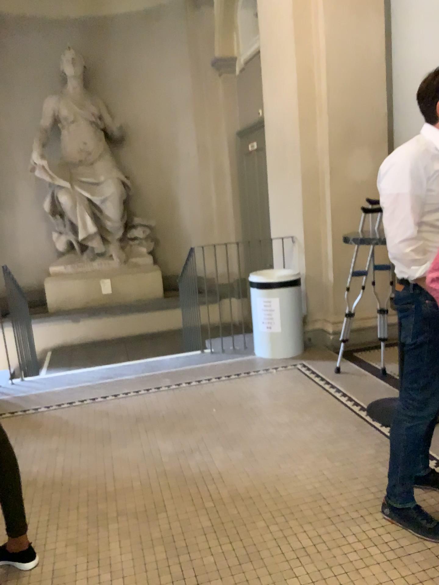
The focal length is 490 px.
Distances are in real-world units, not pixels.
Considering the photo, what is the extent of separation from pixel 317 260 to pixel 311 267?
0.30 ft

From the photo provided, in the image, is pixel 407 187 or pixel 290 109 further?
pixel 290 109

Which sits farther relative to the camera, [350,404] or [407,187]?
[350,404]

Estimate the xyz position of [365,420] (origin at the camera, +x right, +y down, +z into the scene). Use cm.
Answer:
(85, 76, 286)

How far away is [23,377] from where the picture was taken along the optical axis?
4.24 meters

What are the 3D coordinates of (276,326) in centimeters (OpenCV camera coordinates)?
(48, 31, 415)

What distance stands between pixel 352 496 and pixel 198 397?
4.92ft

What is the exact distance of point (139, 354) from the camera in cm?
485

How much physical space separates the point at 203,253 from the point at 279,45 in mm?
1921

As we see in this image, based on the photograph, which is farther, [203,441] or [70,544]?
[203,441]

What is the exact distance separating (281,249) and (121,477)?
2.59 metres

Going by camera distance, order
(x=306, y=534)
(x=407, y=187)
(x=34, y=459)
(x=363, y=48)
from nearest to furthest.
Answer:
1. (x=407, y=187)
2. (x=306, y=534)
3. (x=34, y=459)
4. (x=363, y=48)

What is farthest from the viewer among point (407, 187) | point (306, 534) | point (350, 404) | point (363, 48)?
point (363, 48)

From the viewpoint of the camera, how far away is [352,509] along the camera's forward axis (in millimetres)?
2135

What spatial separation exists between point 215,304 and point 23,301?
172 cm

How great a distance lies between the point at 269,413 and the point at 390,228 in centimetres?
177

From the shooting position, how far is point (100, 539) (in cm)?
208

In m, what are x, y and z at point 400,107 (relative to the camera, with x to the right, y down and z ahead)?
(1.55, -1.58, 4.22)

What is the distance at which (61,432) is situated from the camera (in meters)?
3.10

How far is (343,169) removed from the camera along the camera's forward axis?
13.6 feet

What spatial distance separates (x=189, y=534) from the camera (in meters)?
2.06

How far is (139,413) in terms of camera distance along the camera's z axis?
3.30 meters

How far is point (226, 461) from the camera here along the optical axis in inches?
103
